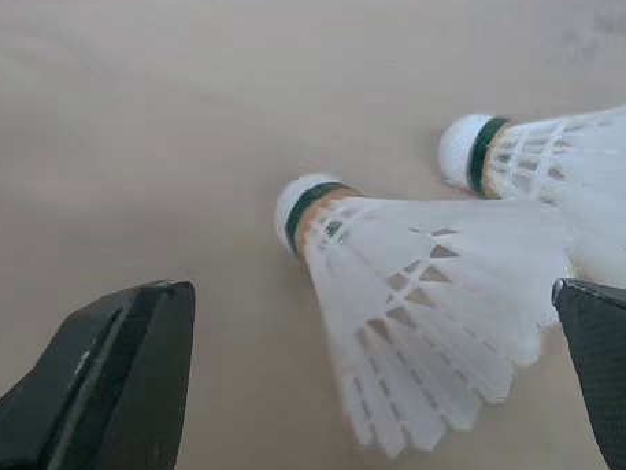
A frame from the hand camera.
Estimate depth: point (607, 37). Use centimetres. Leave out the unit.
24.5

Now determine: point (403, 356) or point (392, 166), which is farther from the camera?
point (392, 166)

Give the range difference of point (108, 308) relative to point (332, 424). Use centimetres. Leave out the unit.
-4.2

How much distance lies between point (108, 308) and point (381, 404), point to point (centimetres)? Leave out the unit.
6.3

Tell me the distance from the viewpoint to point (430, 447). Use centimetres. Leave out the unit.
11.1

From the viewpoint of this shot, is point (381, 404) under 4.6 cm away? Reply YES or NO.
NO

